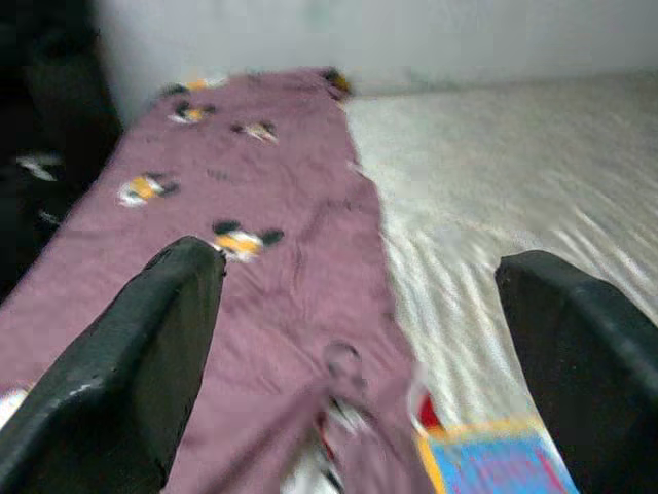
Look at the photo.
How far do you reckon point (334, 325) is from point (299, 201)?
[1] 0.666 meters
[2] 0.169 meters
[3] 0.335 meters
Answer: 3
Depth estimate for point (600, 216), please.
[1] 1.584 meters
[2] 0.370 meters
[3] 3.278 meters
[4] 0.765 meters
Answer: 4
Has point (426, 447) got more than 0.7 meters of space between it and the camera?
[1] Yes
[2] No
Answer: 2
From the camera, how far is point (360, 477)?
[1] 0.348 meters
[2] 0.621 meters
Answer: 1
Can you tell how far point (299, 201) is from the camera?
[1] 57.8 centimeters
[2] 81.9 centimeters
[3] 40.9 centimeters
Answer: 2
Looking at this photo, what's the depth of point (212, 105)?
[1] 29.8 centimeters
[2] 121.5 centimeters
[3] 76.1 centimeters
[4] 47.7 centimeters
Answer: 2
